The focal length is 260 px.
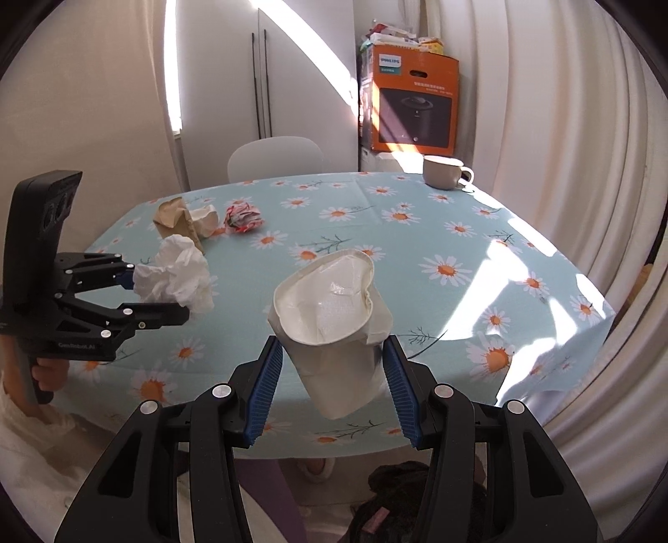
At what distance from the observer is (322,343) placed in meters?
0.10

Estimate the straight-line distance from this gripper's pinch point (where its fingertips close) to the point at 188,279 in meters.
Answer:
0.11

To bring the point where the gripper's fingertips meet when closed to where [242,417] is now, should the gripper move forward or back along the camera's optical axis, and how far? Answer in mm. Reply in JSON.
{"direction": "back", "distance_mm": 62}

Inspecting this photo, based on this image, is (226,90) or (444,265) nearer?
(444,265)

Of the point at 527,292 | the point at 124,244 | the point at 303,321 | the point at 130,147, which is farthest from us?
the point at 130,147

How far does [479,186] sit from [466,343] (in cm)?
108.9

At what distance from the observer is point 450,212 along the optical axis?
0.44m

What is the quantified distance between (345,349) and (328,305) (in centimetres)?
2.0

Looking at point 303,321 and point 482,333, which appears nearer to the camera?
point 303,321

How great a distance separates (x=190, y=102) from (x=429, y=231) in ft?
4.65

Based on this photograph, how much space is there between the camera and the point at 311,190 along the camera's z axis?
535 mm

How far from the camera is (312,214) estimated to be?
430mm

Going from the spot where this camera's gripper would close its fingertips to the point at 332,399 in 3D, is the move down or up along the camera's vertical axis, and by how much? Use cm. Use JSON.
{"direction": "down", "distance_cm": 2.5}

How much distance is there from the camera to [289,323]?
0.10 meters

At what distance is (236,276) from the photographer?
0.30 m

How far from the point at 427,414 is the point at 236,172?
3.553ft

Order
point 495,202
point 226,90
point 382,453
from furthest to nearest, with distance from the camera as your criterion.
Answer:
point 226,90 > point 382,453 > point 495,202

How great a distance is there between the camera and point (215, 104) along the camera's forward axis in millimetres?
1038

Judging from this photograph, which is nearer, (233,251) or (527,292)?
(527,292)

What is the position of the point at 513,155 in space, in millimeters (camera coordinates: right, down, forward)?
(700, -468, 697)

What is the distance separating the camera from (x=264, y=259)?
0.32m

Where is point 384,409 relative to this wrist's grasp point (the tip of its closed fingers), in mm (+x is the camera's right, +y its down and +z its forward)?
(46, 74, 65)

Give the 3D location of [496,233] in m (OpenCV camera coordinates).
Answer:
(0.293, -0.080, 0.372)

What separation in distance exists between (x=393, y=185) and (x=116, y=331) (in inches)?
22.74

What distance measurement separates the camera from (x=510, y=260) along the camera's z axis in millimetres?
307

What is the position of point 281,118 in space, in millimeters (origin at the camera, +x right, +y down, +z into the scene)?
(-242, -836, 1134)

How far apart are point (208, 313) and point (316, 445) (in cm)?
18.5
